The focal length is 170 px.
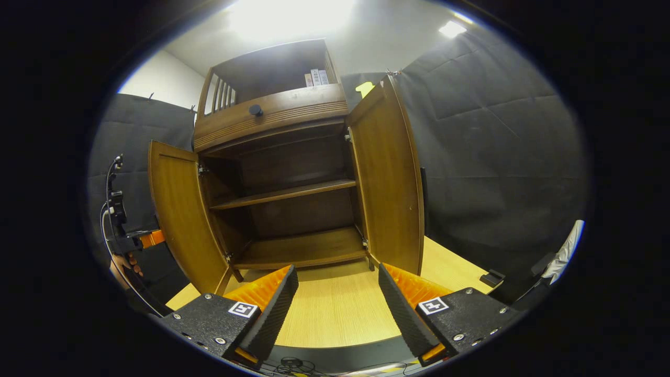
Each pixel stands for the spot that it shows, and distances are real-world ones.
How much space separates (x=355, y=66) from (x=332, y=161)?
48.25 inches

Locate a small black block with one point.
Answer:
(493,277)

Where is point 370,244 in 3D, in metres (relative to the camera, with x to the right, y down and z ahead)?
(0.116, 0.195, 0.528)

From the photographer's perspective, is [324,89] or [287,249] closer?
[324,89]

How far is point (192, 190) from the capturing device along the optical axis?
410 mm

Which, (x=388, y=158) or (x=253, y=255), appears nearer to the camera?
(x=388, y=158)

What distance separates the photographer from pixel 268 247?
698mm

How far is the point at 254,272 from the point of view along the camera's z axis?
2.043 feet

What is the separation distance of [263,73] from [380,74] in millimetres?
1071

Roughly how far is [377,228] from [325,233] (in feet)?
1.378

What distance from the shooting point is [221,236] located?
1.685 feet

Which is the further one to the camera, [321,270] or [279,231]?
[279,231]

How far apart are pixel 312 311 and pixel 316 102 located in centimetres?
73.2

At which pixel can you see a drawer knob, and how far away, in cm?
[255, 110], 40.6 cm

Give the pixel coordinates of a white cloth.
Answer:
(568, 246)

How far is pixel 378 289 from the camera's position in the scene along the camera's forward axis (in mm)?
448

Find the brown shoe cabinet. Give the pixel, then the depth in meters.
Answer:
(277, 112), 0.453 meters

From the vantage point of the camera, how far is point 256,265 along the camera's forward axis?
0.538 meters

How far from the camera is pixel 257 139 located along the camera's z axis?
0.473m

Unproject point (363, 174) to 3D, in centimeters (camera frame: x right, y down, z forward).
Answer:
(7.8, -5.9, 46.6)

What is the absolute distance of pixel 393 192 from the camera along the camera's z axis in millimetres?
313
